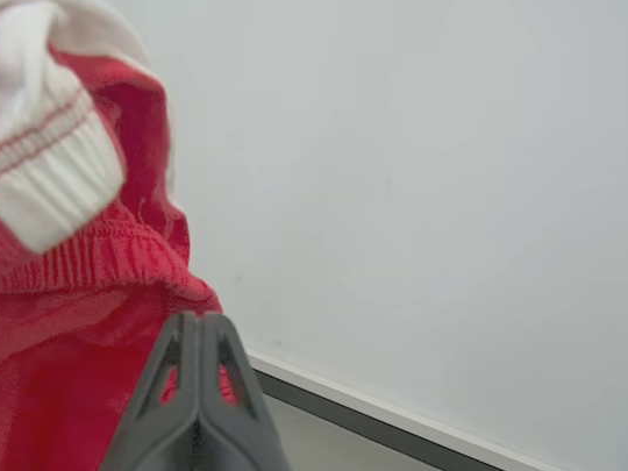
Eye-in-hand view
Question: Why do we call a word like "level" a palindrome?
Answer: It is called a palindrome because it reads the same forwards and backwards.

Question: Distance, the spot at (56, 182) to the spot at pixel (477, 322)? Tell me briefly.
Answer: Straight line: 68.5cm.

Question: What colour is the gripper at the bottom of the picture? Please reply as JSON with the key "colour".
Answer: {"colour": "grey"}

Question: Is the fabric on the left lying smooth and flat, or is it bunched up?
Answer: Bunched up and folded

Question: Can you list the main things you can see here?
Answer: Red and white fabric, a grey gripper, a plain pale surface with a dark strip along its bottom edge

